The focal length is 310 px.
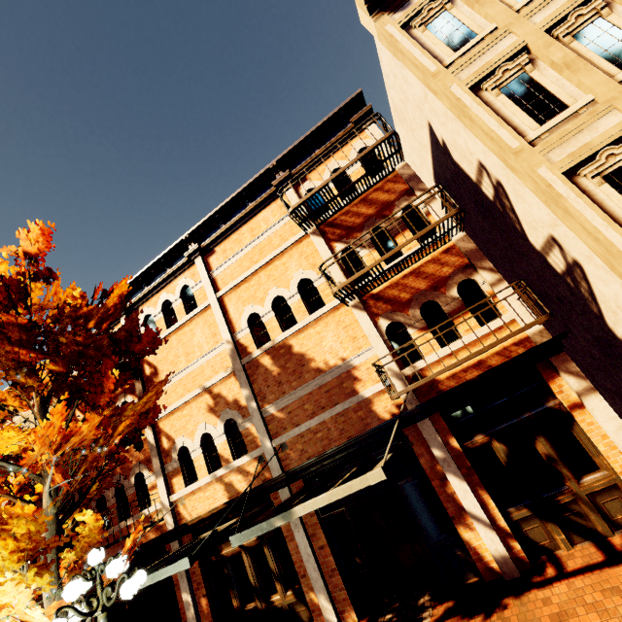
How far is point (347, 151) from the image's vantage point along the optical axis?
952 cm

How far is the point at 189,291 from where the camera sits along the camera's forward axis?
445 inches

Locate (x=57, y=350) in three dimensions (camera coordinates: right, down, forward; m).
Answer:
(-4.99, 0.78, 6.13)

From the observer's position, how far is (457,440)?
6918mm

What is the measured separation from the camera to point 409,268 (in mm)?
8000

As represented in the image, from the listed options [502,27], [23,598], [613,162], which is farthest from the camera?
[502,27]

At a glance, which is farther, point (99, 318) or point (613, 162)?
point (99, 318)

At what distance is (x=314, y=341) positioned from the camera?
8.67 metres

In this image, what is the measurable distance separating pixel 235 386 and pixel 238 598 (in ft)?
18.0

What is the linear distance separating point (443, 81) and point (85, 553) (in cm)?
1216

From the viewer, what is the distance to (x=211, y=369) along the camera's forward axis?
994 cm

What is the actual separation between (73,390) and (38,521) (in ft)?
7.22

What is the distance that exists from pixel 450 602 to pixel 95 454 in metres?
7.55

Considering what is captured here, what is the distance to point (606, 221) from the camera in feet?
18.4

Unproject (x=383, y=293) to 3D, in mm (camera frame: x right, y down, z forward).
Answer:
(1897, -446, 8148)

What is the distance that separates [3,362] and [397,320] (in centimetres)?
838

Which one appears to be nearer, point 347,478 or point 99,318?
point 347,478

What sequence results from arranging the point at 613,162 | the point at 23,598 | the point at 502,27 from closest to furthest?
the point at 23,598 < the point at 613,162 < the point at 502,27

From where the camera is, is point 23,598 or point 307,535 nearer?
point 23,598

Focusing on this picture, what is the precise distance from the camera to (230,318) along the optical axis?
1004cm

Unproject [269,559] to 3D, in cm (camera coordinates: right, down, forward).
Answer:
(-107, 646, 809)

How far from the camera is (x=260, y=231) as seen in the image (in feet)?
33.7

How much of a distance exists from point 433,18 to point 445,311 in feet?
25.2
